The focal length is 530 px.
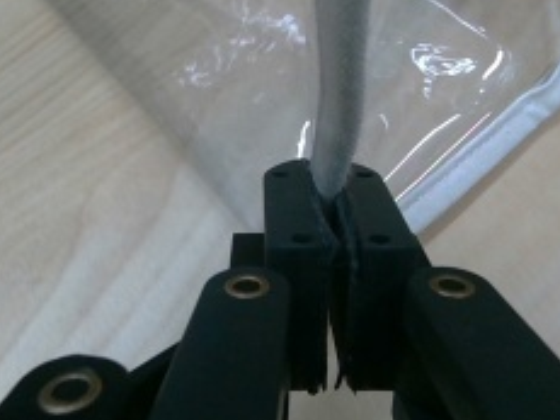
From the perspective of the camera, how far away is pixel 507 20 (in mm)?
179

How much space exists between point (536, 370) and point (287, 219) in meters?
0.045

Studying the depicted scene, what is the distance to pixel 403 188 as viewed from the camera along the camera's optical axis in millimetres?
154

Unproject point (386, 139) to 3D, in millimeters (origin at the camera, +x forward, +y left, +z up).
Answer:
(162, -33, 21)

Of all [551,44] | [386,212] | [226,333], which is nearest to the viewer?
[226,333]

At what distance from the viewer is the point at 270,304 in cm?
7.3

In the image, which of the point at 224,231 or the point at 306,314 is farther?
the point at 224,231

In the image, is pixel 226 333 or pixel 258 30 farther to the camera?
pixel 258 30

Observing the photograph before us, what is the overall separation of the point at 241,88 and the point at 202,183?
0.121 feet

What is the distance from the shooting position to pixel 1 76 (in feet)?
0.620

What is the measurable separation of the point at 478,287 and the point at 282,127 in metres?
0.103

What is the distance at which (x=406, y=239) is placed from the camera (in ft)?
0.278

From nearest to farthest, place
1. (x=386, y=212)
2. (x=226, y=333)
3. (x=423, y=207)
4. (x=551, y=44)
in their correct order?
(x=226, y=333) < (x=386, y=212) < (x=423, y=207) < (x=551, y=44)

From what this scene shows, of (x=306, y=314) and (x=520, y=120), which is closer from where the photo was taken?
(x=306, y=314)

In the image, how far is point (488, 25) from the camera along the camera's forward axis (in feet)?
0.586

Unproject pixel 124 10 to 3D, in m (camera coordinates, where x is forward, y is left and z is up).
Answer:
(0.198, 0.058, 0.074)

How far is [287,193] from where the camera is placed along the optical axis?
0.330 ft

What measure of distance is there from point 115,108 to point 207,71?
0.033m

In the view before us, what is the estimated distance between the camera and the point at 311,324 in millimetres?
83

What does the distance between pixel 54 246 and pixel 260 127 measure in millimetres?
72

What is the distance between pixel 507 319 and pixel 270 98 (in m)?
0.121

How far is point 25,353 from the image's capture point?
0.142 m

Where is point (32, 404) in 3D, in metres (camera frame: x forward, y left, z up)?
(0.059, 0.028, -0.022)
